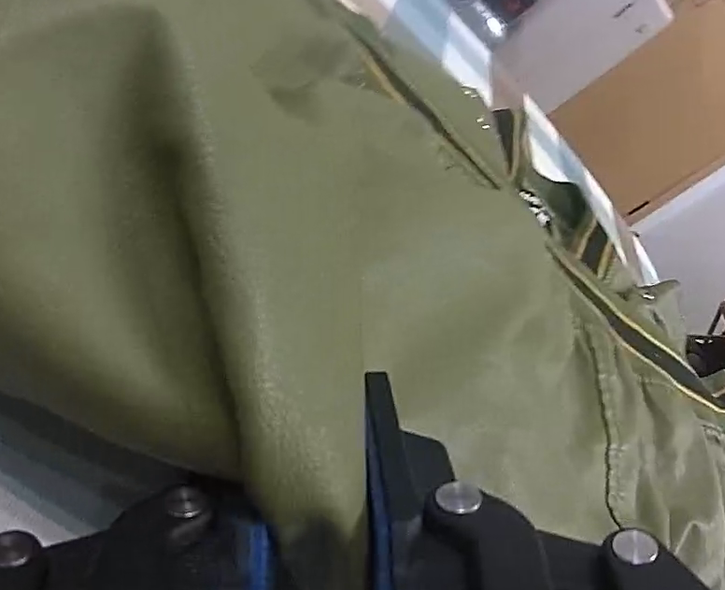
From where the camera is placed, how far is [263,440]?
0.261 ft

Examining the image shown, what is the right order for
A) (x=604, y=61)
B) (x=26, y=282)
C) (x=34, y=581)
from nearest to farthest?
(x=34, y=581), (x=26, y=282), (x=604, y=61)

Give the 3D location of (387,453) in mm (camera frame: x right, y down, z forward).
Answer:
(4, 25, 91)

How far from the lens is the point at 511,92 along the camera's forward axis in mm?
569

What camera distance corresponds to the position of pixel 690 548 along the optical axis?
250mm

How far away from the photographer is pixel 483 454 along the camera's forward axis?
171 mm

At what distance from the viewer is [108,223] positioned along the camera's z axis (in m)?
0.091

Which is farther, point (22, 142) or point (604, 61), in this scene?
point (604, 61)

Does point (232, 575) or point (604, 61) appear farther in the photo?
point (604, 61)

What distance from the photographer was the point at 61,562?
0.222ft

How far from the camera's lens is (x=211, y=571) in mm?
69

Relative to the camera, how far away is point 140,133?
0.097m

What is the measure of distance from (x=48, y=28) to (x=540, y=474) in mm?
196

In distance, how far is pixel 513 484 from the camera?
0.576ft

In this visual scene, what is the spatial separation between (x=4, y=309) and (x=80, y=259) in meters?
0.016

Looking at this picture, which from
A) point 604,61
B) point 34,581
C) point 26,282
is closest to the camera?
point 34,581

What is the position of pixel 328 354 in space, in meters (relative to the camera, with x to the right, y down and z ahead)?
(-0.006, 0.010, 0.095)

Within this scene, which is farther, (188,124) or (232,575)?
(188,124)

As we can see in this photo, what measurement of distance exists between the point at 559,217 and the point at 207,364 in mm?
394

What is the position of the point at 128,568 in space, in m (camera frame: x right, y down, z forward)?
(-0.029, 0.036, 0.064)

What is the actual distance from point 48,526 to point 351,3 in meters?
0.370

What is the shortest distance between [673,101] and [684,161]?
27.8 centimetres

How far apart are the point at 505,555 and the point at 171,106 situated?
0.298ft
